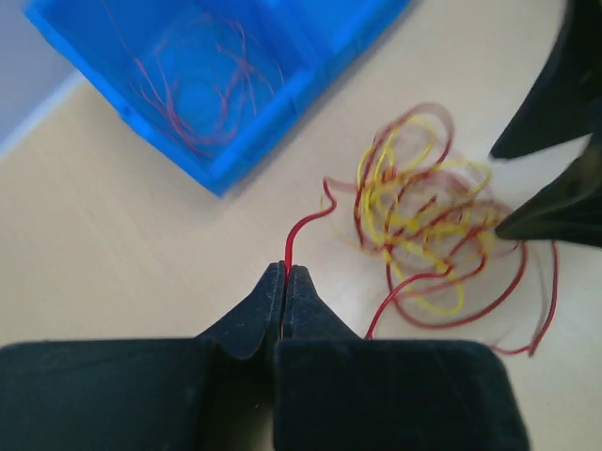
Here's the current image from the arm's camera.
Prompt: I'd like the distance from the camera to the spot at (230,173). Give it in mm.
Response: That's 334 mm.

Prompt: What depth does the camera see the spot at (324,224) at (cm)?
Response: Roughly 35.1 cm.

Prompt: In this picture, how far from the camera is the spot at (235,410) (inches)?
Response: Somewhere near 2.1 in.

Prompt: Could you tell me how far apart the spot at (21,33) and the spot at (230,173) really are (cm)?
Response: roughly 28.9 cm

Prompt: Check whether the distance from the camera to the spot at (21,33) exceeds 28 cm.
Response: Yes.

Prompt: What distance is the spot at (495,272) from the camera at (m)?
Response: 0.310 m from the camera.

